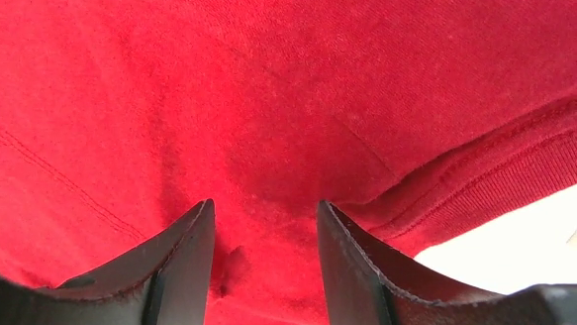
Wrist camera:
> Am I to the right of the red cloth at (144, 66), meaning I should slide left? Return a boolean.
True
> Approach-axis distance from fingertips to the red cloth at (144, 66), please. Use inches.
Around 1.8 in
